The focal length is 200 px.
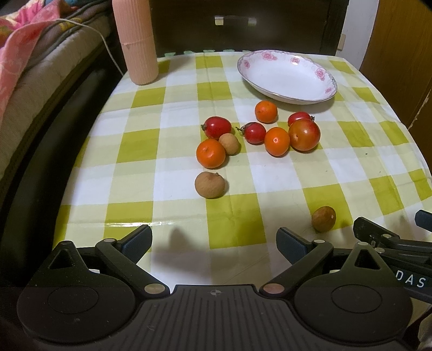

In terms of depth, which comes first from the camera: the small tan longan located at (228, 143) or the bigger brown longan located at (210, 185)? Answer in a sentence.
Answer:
The bigger brown longan is closer to the camera.
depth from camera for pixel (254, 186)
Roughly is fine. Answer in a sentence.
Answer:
It's 221 millimetres away.
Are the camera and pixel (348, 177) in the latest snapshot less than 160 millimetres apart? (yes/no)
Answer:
No.
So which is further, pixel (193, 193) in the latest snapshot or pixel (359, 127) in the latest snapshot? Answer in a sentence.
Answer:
It's pixel (359, 127) in the latest snapshot.
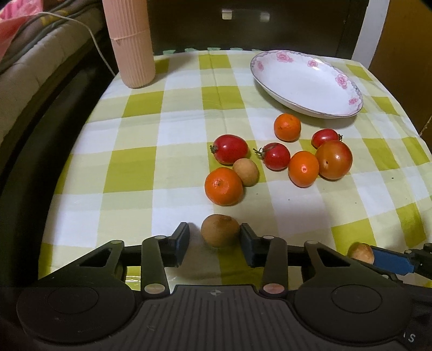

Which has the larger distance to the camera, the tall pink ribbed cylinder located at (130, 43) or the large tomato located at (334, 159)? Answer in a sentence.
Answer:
The tall pink ribbed cylinder is deeper.
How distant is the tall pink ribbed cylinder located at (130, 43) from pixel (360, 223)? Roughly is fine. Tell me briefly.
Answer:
Looks like 356 millimetres.
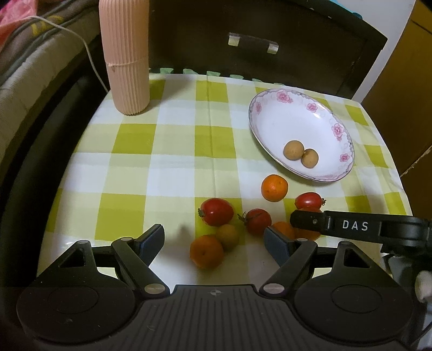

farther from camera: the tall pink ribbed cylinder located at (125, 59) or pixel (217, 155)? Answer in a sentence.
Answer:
Pixel (217, 155) is deeper.
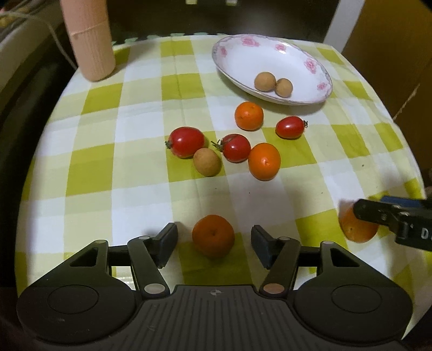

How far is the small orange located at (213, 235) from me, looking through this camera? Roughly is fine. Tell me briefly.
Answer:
About 145 millimetres from the camera.
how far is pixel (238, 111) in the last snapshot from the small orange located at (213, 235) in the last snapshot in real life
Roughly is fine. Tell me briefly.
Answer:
Approximately 136 millimetres.
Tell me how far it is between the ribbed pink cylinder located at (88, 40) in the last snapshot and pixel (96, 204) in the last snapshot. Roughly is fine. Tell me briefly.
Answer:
Around 210 millimetres, point to point.
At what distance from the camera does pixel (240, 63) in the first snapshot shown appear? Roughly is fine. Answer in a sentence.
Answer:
I'd estimate 313 millimetres.
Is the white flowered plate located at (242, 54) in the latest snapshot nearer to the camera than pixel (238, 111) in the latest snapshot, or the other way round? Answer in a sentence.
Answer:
That's pixel (238, 111) in the latest snapshot.
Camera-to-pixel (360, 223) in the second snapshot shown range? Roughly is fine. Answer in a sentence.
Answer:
It's 171 millimetres away.
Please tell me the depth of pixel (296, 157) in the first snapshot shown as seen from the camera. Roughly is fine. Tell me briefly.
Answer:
243 millimetres or so.
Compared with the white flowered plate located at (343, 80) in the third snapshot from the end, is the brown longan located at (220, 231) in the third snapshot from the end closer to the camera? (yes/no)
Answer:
Yes.
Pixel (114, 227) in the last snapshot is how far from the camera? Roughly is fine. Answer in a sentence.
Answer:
The camera is 159 millimetres from pixel (114, 227) in the last snapshot.
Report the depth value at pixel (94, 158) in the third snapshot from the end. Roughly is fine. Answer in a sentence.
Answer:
The camera is 205 millimetres from pixel (94, 158) in the third snapshot from the end.
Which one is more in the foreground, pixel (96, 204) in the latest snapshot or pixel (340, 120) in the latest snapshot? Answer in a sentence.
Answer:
It's pixel (96, 204) in the latest snapshot.
